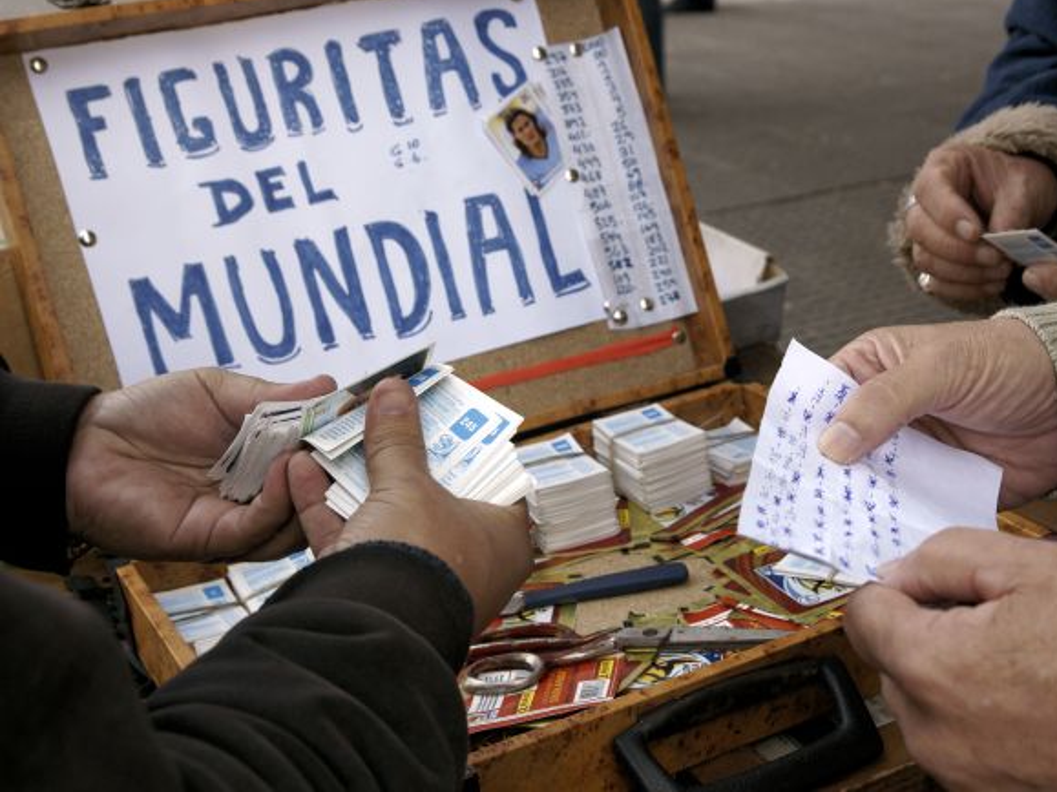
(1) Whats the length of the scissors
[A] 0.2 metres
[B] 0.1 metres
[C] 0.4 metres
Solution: [A]
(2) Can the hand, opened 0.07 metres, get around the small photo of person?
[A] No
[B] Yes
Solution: [B]
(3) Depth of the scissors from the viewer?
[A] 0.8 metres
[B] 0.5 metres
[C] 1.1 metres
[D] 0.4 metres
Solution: [C]
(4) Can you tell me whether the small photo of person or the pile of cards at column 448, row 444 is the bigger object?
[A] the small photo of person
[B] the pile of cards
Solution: [B]
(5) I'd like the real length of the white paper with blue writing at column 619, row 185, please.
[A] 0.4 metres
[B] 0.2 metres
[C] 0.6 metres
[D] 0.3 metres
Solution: [B]
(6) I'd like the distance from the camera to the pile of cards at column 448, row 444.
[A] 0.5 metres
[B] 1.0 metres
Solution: [B]
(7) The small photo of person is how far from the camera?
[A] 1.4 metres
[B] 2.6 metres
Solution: [A]
